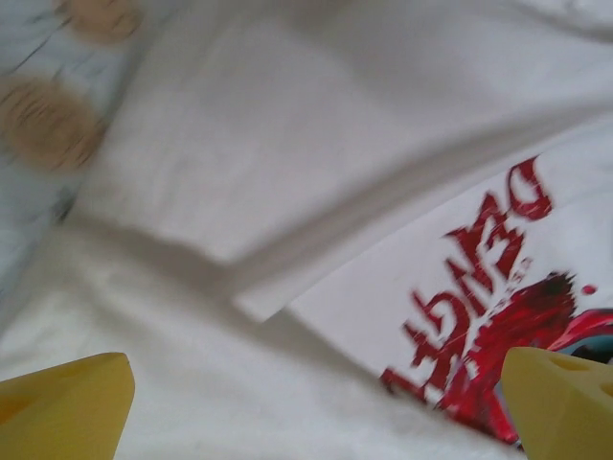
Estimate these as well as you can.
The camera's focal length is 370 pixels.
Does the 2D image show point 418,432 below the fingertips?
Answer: Yes.
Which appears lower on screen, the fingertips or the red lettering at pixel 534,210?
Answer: In the 2D image, the fingertips appear lower than the red lettering at pixel 534,210.
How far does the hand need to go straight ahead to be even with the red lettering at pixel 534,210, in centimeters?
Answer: 12.9 cm along the approach axis.
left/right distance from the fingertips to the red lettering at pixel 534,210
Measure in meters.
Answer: Something like 0.128 m to the right.
